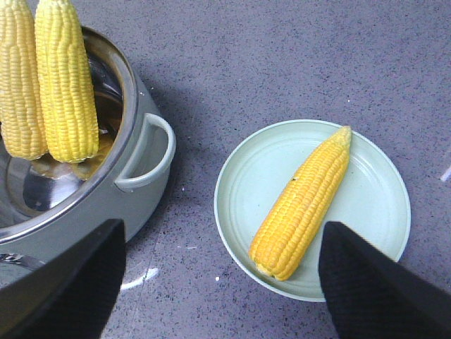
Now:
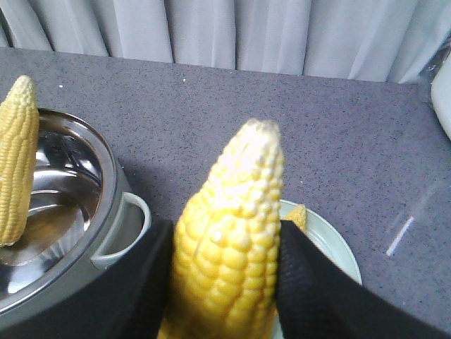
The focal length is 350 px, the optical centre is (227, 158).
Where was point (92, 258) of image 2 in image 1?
[116, 181]
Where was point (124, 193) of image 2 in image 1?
[146, 115]
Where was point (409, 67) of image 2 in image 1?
out of view
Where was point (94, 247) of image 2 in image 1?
[117, 169]
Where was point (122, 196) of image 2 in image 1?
[144, 118]
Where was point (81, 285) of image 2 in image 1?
[108, 207]
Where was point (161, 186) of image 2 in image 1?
[193, 108]
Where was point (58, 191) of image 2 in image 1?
hidden
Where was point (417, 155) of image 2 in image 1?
out of view
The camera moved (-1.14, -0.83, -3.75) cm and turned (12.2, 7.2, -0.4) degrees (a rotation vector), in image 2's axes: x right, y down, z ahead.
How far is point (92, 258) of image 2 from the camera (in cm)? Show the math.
Same point in image 1: (116, 181)
Lens distortion: small
Corrected for the turn = (116, 181) rotated by (-12.2, -7.2, 0.4) degrees = (59, 260)
Shift in x = 59 - 92 = -33 px
Pixels from centre = 59 - 227 = -168 px
Depth = (focal length * move right - pixels from centre * move ahead) / shift = (350 * (-1.14) - (-168) * (-3.75)) / (-33) = (-399 - 630) / (-33) = -1029 / (-33) = 31.2 cm
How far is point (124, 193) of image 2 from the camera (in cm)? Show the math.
Same point in image 1: (146, 115)
Lens distortion: small
Corrected for the turn = (146, 115) rotated by (-12.2, -7.2, 0.4) degrees = (98, 189)
Shift in x = 98 - 124 = -26 px
Pixels from centre = 98 - 227 = -129 px
Depth = (focal length * move right - pixels from centre * move ahead) / shift = (350 * (-1.14) - (-129) * (-3.75)) / (-26) = (-399 - 483.75) / (-26) = -882.75 / (-26) = 34.0 cm
